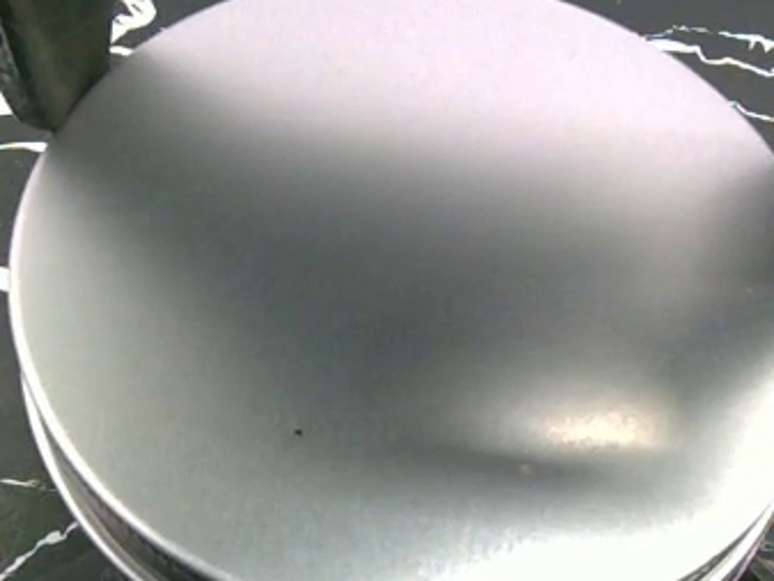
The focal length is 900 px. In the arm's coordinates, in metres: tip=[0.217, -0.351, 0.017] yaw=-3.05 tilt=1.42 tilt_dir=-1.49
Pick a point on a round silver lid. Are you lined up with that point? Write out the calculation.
Round silver lid: pixel (421, 306)
Going straight down, the gripper lands at: (462, 533)
Gap right in the image ≈ -0.008 m
Gap up in the image ≈ -0.007 m (as if seen from straight overhead; perspective puts the point's pixel above the landing spot)
Image right, in the arm's axes = (cos(yaw), sin(yaw)) = (cos(-3.05), sin(-3.05)) = (-0.996, -0.091)
Image up, in the arm's axes = (-sin(yaw), cos(yaw)) = (0.091, -0.996)
Move = gap right × image right + gap up × image up = -0.008 × (-0.996, -0.091) + (-0.007) × (0.091, -0.996) = (0.007, 0.008) m
Goal = tip + move = (0.217, -0.351) + (0.007, 0.008) = (0.224, -0.343) m
Distance to move = √(0.007² + 0.008²) = 0.011 m
Lined up (within 0.02 m)? 0.011 < 0.02, so yes
